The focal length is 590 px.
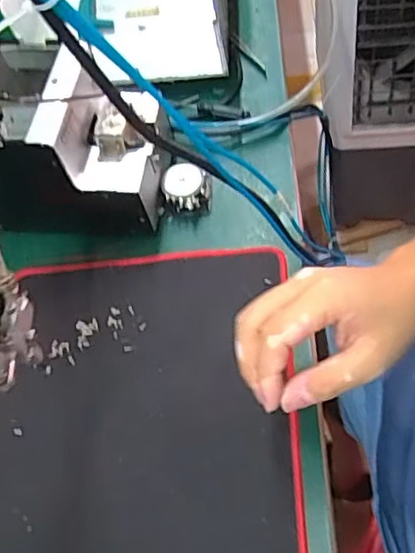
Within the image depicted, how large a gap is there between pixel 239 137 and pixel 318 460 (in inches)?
13.49

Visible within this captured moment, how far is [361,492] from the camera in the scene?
1065 mm

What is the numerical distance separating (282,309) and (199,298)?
6.99 inches

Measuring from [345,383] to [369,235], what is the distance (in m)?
0.987

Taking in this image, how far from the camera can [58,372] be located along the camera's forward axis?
55.0 cm

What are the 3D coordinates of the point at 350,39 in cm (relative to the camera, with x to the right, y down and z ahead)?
(21.2, -35.4, 82.9)

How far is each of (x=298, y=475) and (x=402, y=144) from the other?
732mm

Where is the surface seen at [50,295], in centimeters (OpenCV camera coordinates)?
(-14.6, 1.6, 58.5)

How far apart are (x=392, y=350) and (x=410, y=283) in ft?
0.182

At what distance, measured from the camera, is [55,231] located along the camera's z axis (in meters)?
0.615

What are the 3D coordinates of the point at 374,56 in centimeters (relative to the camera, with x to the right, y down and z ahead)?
(25.8, -34.1, 85.8)

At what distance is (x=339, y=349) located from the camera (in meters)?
0.395

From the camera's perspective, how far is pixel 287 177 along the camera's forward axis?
0.615m

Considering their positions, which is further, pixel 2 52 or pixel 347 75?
pixel 347 75

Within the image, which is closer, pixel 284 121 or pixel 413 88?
pixel 284 121

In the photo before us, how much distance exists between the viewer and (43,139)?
48.9 cm

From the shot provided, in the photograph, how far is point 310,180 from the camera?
1.434 meters

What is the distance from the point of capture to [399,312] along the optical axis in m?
0.393

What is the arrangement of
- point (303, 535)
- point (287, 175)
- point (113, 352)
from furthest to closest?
point (287, 175) → point (113, 352) → point (303, 535)

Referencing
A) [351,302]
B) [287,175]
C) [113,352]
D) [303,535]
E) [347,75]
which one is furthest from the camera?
[347,75]

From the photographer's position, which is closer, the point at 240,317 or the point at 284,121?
the point at 240,317

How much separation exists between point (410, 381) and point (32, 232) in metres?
0.394

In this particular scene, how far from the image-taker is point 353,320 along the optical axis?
379 mm
